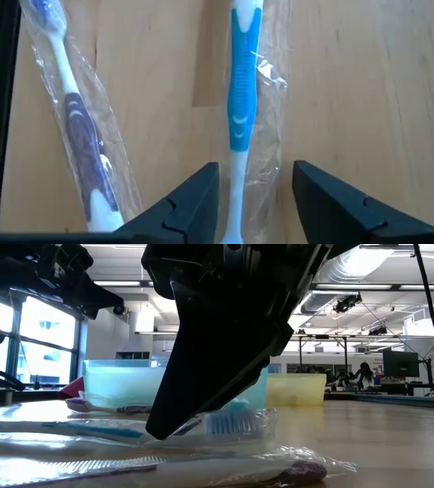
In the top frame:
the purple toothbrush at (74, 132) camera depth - 4.8 in.
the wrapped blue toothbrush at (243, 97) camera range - 3.9 in.
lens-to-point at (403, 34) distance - 3.8 in.
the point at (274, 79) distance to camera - 4.2 in.
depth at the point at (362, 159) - 3.6 in.
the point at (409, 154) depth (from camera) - 3.5 in.
